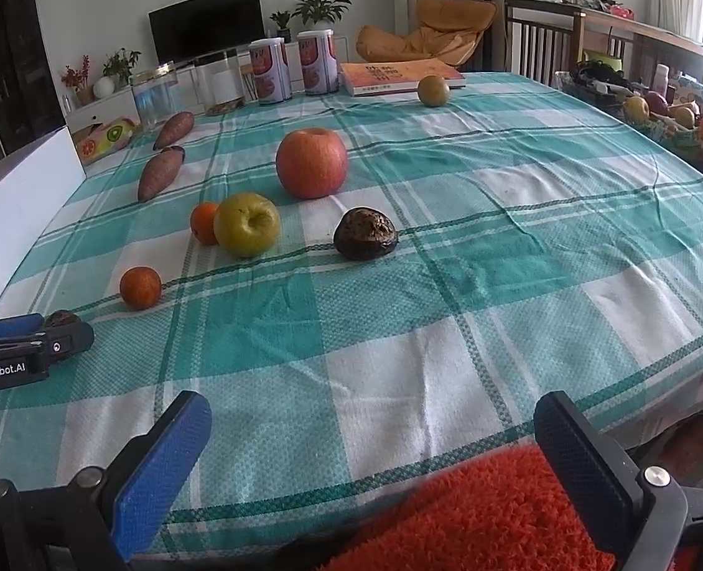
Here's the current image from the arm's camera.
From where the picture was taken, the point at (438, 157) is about 383 mm away.
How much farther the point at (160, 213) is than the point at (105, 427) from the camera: 180 mm.
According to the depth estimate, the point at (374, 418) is 178 mm from the camera.
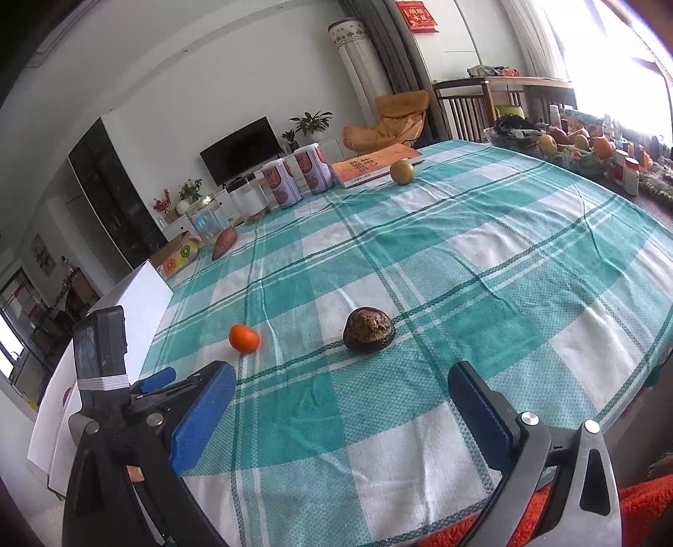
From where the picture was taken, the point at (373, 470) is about 139 mm away.
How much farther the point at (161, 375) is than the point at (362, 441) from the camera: 83 mm.
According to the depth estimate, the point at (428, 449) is 137 mm from the camera.
